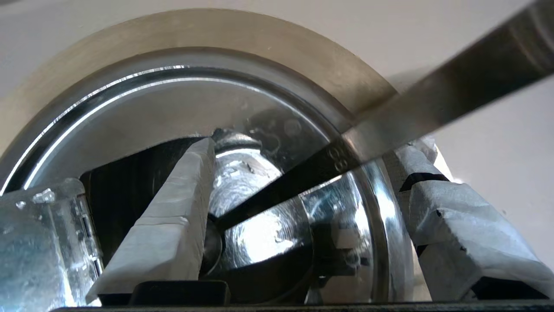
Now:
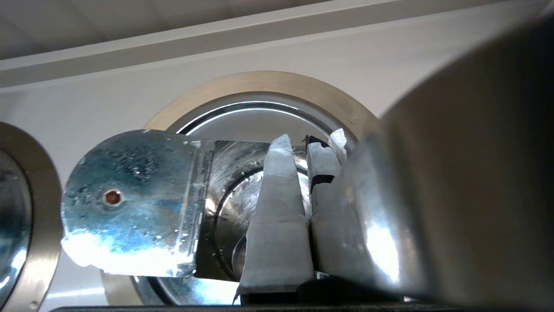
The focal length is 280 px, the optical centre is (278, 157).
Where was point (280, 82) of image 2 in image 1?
[191, 18]
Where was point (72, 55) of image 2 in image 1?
out of view
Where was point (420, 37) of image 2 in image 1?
out of view
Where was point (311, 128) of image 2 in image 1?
[260, 92]
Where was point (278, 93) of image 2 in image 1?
[191, 39]
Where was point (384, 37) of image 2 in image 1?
out of view
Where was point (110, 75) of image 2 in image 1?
out of view
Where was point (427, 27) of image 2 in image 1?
out of view
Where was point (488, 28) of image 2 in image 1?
out of view
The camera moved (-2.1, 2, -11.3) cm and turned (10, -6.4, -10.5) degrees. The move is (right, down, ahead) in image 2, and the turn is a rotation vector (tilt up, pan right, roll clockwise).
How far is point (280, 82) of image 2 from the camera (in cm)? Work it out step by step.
In image 1: (191, 18)
Lens distortion: small
Corrected for the turn = (191, 18) rotated by (-10, 6.4, 10.5) degrees = (249, 67)
Shift in x = 249 − 280 = -31 px
Pixels from centre = 249 − 278 = -29 px
Depth = (focal length × move right − pixels from centre × move ahead) / shift = (280 × (-2.1) − (-29) × (-11.3)) / (-31) = (-588 − 327.7) / (-31) = -915.7 / (-31) = 29.5 cm
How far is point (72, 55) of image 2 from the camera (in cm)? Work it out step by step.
In image 1: out of view, so can't triangulate
Estimated depth ≈ 30.4 cm
